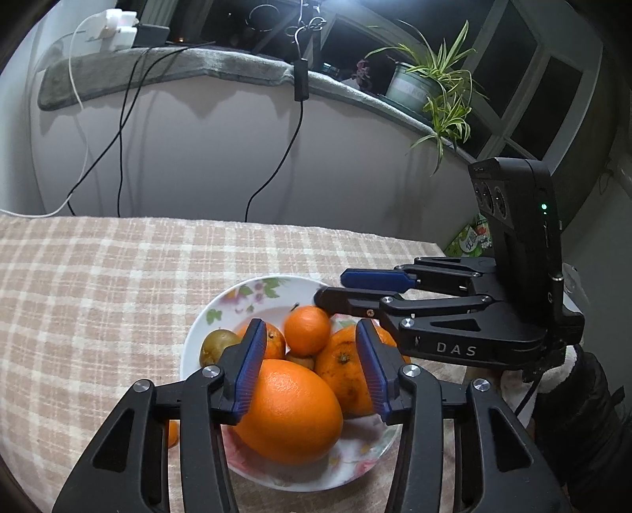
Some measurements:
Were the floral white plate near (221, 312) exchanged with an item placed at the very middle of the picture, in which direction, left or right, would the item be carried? left
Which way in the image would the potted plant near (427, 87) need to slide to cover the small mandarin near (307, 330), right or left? left
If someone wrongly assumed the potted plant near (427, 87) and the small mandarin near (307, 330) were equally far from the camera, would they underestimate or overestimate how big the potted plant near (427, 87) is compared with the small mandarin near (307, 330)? underestimate
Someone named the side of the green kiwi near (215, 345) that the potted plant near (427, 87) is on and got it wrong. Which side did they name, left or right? left
